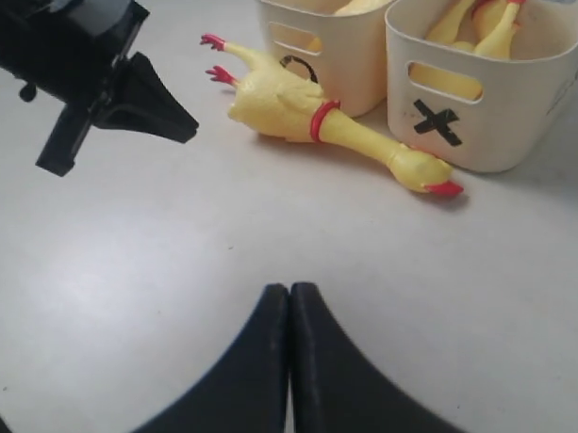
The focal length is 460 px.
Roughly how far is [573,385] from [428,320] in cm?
10.6

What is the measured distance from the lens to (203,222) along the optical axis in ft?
1.607

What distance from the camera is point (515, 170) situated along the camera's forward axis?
0.483 meters

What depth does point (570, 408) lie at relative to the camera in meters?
0.329

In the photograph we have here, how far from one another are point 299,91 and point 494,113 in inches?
7.77

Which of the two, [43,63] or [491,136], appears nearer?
[43,63]

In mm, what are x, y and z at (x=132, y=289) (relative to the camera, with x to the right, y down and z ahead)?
(-147, 68, 443)

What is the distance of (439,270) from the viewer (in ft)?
1.362

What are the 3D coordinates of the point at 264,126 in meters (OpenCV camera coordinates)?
(-0.028, -0.105, 0.534)

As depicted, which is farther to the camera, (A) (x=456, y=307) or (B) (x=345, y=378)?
(A) (x=456, y=307)

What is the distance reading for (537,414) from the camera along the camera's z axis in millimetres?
329

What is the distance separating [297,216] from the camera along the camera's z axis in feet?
1.570

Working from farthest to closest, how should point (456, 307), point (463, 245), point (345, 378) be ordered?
point (463, 245), point (456, 307), point (345, 378)

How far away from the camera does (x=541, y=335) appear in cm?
36.5

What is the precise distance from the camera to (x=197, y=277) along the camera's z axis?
0.444 m

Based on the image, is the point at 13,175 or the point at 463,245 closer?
the point at 463,245

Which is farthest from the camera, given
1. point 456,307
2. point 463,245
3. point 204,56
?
point 204,56

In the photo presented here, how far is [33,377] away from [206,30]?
1.974 feet

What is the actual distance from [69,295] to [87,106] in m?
0.226

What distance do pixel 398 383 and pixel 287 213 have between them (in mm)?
199

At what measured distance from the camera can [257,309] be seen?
4.04 inches

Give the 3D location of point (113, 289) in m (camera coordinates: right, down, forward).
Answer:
(-0.166, 0.069, 0.446)

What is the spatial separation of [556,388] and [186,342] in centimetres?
28.4
